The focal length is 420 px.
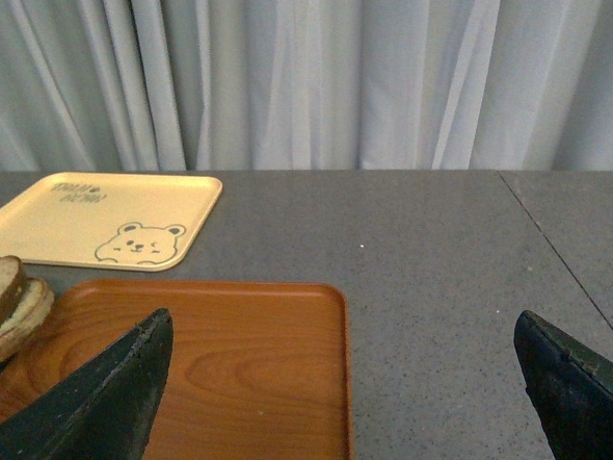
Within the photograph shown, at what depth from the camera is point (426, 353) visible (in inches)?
14.93

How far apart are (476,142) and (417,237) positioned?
23.5cm

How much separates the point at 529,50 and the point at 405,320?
1.396 feet

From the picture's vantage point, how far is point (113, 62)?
62.0 cm

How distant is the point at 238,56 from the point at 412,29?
254 mm

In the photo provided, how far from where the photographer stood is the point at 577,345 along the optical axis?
0.276 feet

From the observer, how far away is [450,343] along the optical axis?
0.39 meters

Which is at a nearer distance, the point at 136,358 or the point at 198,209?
the point at 136,358

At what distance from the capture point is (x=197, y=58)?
0.61 meters

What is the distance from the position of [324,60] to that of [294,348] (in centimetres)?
42.6

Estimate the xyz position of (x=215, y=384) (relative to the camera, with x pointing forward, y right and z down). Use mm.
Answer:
(355, -78, 133)

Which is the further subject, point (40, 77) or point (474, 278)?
point (40, 77)

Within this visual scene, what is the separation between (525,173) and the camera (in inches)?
27.08

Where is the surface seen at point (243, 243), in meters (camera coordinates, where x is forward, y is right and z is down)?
(0.532, -0.080, 0.017)

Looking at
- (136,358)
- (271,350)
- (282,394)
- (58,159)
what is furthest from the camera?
(58,159)

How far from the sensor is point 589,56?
23.86 inches

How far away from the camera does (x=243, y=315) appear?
16.66 inches

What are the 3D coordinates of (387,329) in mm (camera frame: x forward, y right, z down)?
(405, 79, 97)

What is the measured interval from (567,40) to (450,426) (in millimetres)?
555

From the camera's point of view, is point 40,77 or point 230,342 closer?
point 230,342

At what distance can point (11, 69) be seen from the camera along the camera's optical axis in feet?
2.14

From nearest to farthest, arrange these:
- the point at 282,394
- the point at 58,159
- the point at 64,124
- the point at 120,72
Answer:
the point at 282,394 → the point at 120,72 → the point at 64,124 → the point at 58,159

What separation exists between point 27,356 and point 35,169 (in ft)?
1.57
